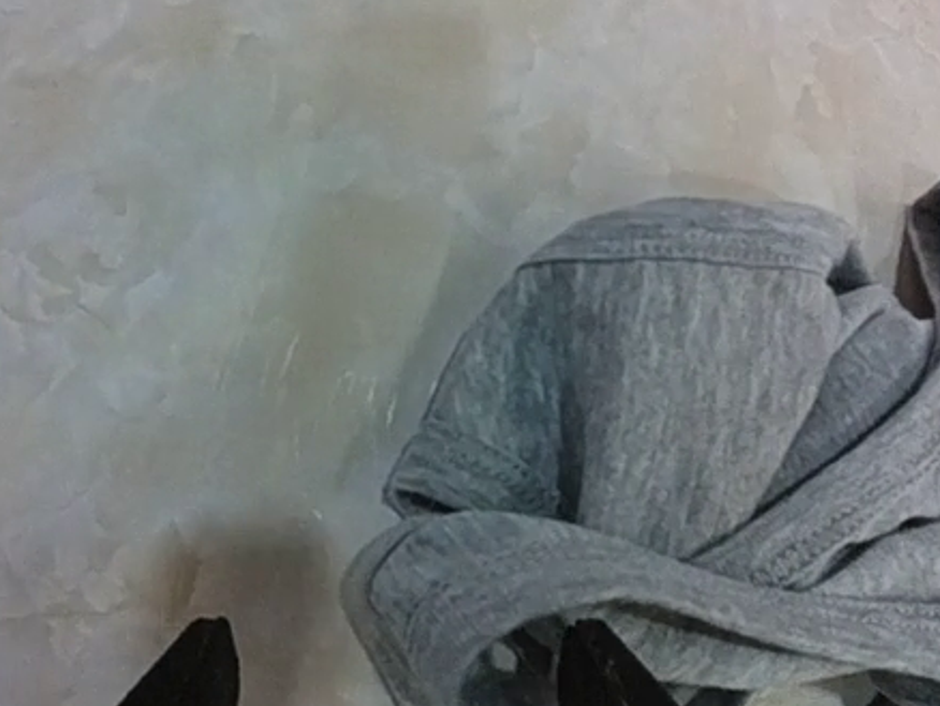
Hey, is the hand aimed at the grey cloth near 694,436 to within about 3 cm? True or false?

False.

